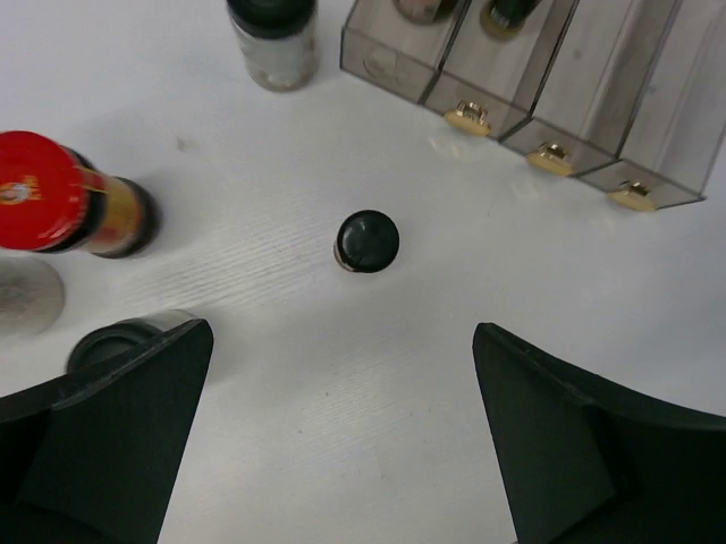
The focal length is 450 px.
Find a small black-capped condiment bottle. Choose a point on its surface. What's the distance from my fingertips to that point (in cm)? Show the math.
Where the fingertips would meet: at (341, 329), depth ≈ 14.9 cm
Small black-capped condiment bottle: at (368, 241), depth ≈ 28.1 cm
Forward = object depth - fingertip depth = 28.1 - 14.9 = 13.2 cm
Right of the fingertips ≈ 1.2 cm
Down from the fingertips ≈ -4.1 cm
Distance = √(forward² + right² + down²) = √(13.2² + 1.2² + (-4.1)²) = 13.9 cm
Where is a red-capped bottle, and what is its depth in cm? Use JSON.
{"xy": [47, 193], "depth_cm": 23.8}
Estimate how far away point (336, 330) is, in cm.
38.6
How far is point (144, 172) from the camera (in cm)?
37.1
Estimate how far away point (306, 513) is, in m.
0.382
